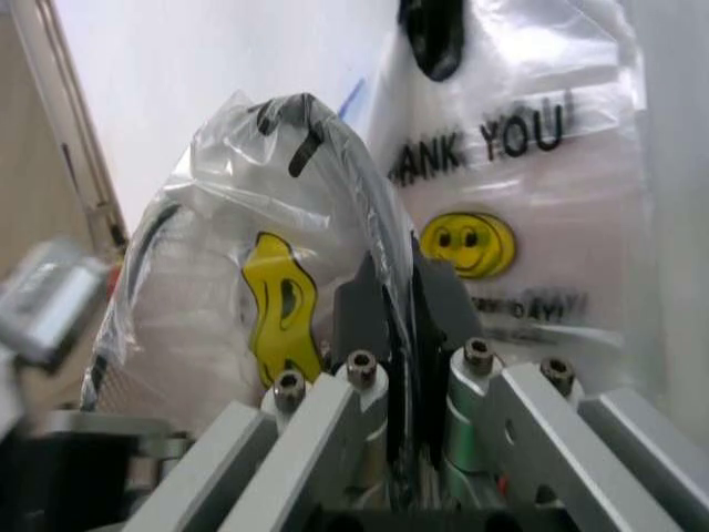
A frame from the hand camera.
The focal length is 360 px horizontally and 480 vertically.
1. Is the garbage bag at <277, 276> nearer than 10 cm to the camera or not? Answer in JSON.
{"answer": false}
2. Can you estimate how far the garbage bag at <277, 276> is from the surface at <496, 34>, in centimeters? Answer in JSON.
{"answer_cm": 29.7}
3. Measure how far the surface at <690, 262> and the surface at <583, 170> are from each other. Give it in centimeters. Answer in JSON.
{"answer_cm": 13.3}
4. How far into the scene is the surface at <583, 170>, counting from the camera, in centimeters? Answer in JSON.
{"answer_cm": 31.7}
